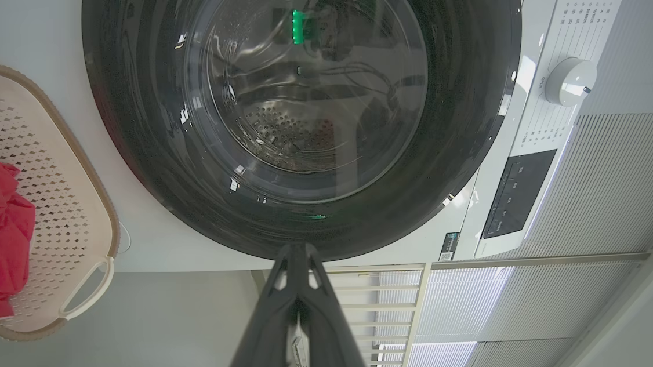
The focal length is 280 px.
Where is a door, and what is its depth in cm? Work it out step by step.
Pixel: (475, 115)
Opposite edges: (107, 130), (498, 130)
Size in the image = 498 − 107 = 391 px
True size ≈ 48.8 cm
Distance = focal length × true size / size in the image = 280 × 48.8 / 391 = 34.9 cm
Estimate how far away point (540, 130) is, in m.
0.37
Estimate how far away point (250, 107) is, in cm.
40.7
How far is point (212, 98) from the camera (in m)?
0.39
